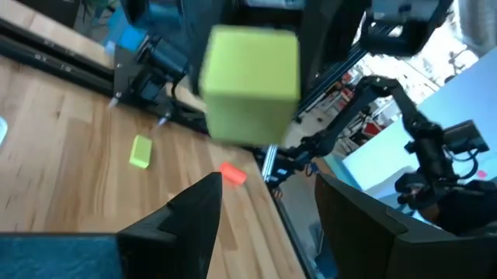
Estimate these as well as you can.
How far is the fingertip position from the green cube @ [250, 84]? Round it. 2 inches
